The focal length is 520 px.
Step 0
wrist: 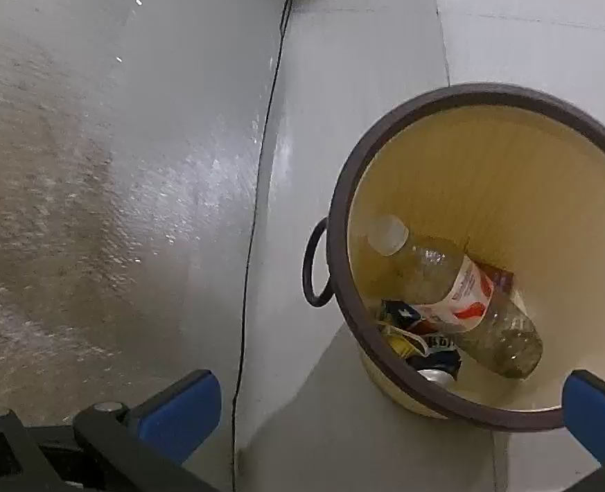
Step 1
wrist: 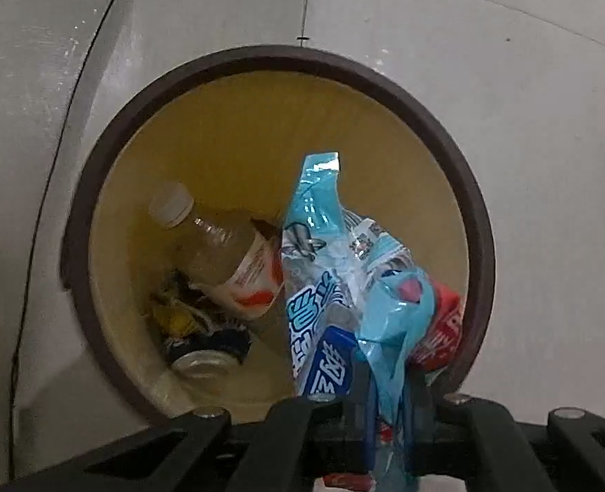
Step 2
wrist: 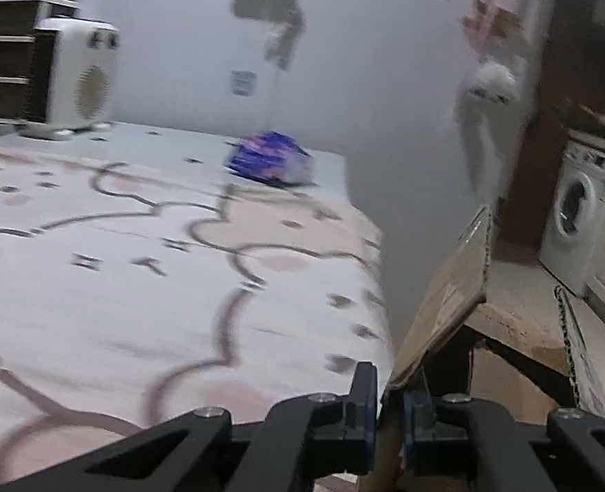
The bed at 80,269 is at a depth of 42.2 centimetres.
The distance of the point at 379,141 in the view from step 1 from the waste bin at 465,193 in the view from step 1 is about 6.8 centimetres.
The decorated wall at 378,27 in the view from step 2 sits 112.0 centimetres from the camera.
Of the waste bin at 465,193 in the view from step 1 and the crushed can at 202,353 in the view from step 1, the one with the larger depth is the crushed can.
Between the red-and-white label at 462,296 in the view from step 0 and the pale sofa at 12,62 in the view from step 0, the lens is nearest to the pale sofa.
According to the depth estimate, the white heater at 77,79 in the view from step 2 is 92.3 centimetres from the camera.
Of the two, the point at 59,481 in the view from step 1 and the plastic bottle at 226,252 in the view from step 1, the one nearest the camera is the point at 59,481 in the view from step 1.
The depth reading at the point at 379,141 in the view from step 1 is 33.6 centimetres.
